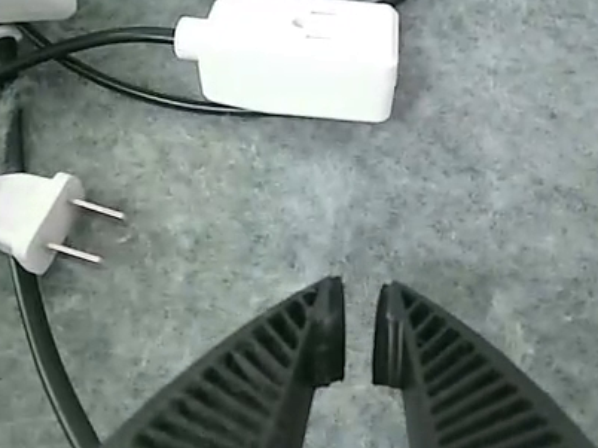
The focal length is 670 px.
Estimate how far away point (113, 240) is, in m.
0.174
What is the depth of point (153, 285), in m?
0.171
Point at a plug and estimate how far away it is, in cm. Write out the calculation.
Location: (290, 55)
Edge pixels: (174, 45), (398, 64)
Apparent size = √((398 - 174)² + (64 - 45)²) = 225 px
True size ≈ 5.8 cm
Depth = focal length · true size / apparent size = 670 · 5.8 / 225 = 17.3 cm
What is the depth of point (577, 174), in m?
0.185
